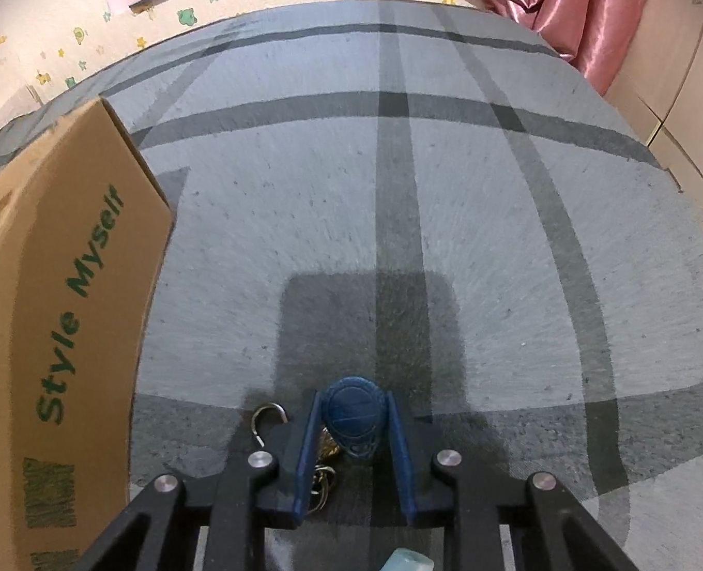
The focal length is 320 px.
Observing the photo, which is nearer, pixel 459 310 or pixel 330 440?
pixel 330 440

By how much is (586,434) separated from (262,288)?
7.76 inches

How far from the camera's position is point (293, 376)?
0.491 feet

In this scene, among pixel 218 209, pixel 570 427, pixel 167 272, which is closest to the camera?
pixel 570 427

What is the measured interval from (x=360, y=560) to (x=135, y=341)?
169 millimetres

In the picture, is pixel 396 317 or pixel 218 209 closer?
pixel 396 317

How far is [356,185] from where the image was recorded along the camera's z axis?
0.696 feet

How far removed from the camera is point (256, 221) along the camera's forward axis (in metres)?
0.20

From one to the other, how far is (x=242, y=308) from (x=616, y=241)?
26.8 centimetres

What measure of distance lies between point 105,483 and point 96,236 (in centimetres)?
12.7

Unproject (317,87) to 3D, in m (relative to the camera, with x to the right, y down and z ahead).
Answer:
(-0.037, -0.217, 0.298)

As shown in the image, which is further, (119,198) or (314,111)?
(314,111)

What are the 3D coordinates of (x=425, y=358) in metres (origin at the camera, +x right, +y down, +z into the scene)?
(0.036, 0.035, 0.150)

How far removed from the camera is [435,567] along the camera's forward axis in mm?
97

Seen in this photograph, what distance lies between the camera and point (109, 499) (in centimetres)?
9.9

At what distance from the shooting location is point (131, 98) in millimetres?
379

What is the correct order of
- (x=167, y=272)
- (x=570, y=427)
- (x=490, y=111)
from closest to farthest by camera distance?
(x=570, y=427)
(x=167, y=272)
(x=490, y=111)

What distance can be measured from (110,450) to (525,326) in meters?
0.23

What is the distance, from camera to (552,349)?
146 millimetres

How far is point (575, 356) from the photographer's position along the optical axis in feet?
0.47

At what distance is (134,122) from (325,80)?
10.50 inches

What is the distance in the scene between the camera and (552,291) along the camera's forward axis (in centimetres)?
16.3

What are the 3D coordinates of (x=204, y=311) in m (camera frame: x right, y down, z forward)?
(-0.085, 0.014, 0.170)
